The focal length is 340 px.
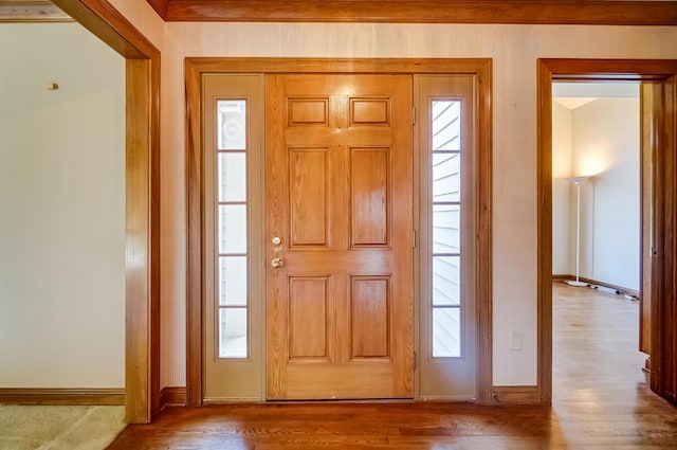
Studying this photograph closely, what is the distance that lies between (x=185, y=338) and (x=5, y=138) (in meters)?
1.86

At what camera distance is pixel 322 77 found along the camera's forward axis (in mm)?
2391

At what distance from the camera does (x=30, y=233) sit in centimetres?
238

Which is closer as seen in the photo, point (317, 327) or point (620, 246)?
point (317, 327)

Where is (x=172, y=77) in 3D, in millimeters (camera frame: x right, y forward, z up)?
(-1145, 2365, 1017)

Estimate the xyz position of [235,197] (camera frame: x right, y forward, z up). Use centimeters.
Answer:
(-73, 241, 19)

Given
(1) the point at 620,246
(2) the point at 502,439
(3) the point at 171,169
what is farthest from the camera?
(1) the point at 620,246

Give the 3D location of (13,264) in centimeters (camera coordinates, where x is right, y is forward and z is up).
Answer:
(-227, 238, -27)

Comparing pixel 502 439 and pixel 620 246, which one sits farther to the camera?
pixel 620 246

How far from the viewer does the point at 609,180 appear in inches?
249

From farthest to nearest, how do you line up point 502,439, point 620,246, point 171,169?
1. point 620,246
2. point 171,169
3. point 502,439

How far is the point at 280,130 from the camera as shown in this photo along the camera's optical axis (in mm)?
2387

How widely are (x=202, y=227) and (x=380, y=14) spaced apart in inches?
75.5

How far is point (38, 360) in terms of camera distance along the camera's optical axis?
240 centimetres

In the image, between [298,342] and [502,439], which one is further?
[298,342]

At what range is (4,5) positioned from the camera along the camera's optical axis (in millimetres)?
2279

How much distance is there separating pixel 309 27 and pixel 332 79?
0.39 m

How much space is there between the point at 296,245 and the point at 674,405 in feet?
9.28

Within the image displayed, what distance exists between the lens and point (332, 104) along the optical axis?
2.39m

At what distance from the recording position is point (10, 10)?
7.52 ft

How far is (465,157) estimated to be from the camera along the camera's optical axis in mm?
2396

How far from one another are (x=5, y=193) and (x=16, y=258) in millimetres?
461

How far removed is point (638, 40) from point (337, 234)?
8.24ft
